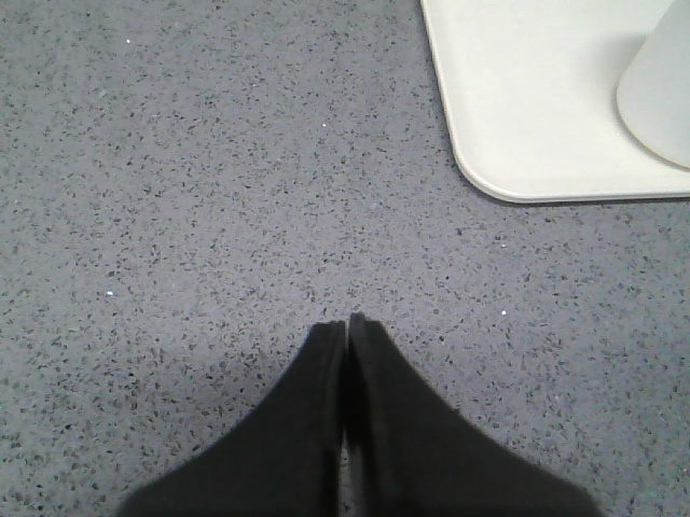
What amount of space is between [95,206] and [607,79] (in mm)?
313

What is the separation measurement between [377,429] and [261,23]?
0.318 m

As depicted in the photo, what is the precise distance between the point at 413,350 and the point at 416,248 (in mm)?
54

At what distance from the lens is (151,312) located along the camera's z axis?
0.245 meters

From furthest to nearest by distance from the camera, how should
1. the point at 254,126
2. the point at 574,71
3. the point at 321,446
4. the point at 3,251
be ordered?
1. the point at 574,71
2. the point at 254,126
3. the point at 3,251
4. the point at 321,446

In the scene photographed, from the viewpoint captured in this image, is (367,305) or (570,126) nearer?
(367,305)

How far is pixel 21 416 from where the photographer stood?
220mm

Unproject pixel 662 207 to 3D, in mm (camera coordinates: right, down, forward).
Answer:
(176, -15, 296)

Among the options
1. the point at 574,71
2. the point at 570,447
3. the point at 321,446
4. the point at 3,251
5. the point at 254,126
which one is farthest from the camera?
the point at 574,71

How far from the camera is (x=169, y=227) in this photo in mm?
266

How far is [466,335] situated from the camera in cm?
25.1

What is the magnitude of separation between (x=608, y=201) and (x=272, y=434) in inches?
10.80

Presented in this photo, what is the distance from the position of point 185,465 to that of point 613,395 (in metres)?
0.231

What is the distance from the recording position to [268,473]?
6.3cm

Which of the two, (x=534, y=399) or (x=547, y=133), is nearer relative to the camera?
(x=534, y=399)

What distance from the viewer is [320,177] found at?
11.34 inches

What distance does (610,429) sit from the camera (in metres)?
0.235

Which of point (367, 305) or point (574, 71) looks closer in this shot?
point (367, 305)

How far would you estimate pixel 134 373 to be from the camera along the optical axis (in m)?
0.231

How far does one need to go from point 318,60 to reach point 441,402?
11.13 inches

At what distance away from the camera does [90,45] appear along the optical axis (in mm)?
321

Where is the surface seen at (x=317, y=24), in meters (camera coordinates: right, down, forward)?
(-0.018, -0.137, 0.345)

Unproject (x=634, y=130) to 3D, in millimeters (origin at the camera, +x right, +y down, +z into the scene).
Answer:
(170, -61, 314)
